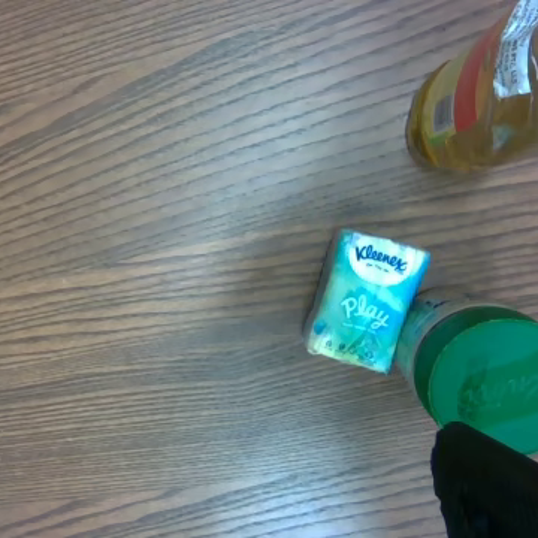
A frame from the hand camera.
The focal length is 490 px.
Prompt: Suppose a coordinate system puts the teal-and-white wrapper located at 374,269 at a higher x than the green-lidded jar located at 493,371. Toward which image side, left or right, does x increase?
A. left B. right
Response: A. left

Prompt: To hide the barcode located at 443,120, which half of the photo should you cover, the right or left?
A. left B. right
Response: B. right

Prompt: To swap the green-lidded jar located at 493,371 and the teal-and-white wrapper located at 374,269, which way should someone at the camera slide the teal-and-white wrapper located at 374,269, left or right?
A. right B. left
Response: A. right

